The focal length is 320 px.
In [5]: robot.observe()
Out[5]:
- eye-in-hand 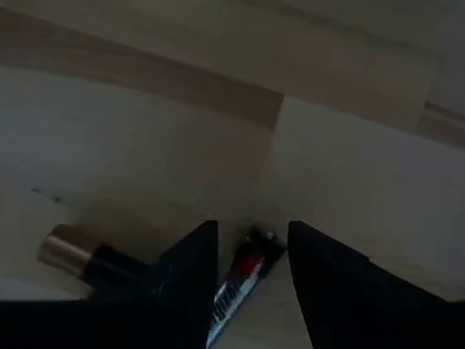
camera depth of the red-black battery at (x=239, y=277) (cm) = 11.5
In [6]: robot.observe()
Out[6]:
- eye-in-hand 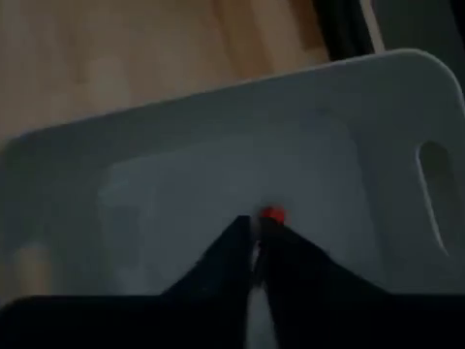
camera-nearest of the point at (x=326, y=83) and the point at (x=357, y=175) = point at (x=326, y=83)
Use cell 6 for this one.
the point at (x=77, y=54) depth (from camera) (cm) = 19.2
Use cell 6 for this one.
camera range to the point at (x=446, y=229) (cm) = 15.8
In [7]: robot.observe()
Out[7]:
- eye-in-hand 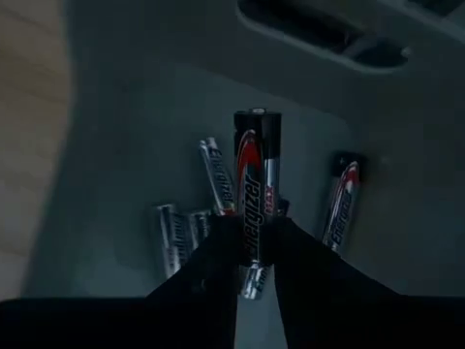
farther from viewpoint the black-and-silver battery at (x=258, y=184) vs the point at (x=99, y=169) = point at (x=99, y=169)
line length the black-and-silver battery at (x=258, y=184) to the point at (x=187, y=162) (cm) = 6.2
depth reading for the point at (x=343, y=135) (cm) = 15.7
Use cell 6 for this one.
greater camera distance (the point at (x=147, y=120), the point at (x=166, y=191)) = point at (x=166, y=191)
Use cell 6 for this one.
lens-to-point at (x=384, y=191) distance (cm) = 19.2
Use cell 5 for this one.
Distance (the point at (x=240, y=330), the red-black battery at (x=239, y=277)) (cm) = 2.2
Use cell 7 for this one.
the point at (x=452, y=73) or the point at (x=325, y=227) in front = point at (x=452, y=73)
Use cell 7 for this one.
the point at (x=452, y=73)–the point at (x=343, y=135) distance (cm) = 6.0
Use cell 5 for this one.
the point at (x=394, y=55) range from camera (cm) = 10.9
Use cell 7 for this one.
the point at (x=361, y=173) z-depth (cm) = 15.7
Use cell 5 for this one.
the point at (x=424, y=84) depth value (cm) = 11.1
